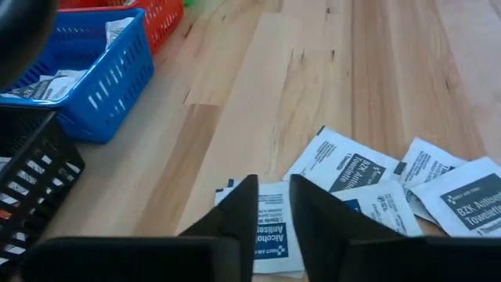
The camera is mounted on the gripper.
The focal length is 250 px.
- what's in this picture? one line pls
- A wrist or gripper camera view of small antiseptic packets on a wooden surface, with black, blue and red plastic baskets off to the left.
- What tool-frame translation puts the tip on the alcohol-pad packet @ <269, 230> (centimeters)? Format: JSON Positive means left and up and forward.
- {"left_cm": 0.0, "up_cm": -3.9, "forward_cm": 2.1}
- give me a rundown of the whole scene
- Several white and dark blue antiseptic packets lie loosely piled on a light wooden surface, just beyond the dark gripper fingers at the bottom of the frame. Along the left side are plastic baskets in black, blue and red, and the blue one has some packets in it. A bit of something green shows at the top edge, and a dark rounded shape blocks the upper left corner.
